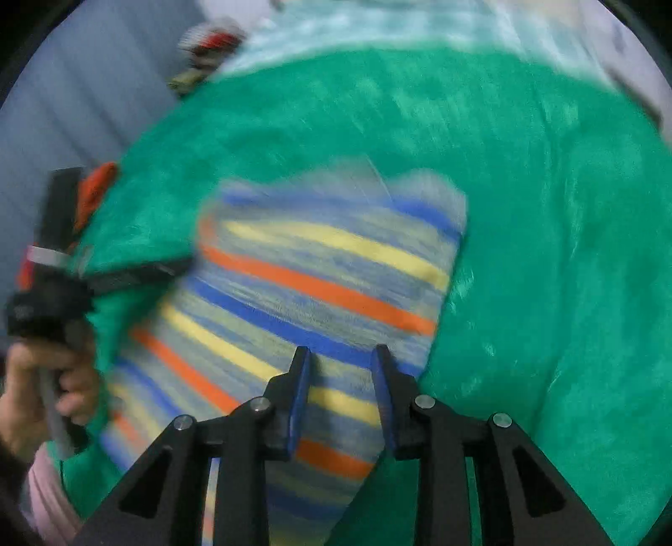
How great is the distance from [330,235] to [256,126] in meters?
0.293

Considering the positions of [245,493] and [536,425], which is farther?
[536,425]

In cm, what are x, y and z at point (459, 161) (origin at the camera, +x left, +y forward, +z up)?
(-9.6, 17.8, 10.2)

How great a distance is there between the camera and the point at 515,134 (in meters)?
0.180

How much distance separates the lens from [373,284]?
0.132m

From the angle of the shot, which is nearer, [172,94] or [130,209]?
[130,209]

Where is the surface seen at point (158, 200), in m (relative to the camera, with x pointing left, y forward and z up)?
(0.272, 0.303, 0.130)

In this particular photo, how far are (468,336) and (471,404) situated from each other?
0.035 metres

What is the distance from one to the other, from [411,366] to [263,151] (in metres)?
0.275

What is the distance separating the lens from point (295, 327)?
0.132 meters

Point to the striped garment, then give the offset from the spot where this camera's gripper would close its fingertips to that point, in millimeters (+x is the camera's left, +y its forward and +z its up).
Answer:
(318,286), offset (13, 9, 37)

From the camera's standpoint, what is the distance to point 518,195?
0.148 metres

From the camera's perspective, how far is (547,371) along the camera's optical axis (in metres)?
0.097

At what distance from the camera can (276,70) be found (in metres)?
0.548

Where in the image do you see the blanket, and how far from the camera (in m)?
(546,251), 0.125 m

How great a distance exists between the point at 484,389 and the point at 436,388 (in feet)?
0.081

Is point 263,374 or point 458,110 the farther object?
point 458,110

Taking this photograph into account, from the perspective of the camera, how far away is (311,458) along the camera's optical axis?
0.338 feet

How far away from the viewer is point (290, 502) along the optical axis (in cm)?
9.4
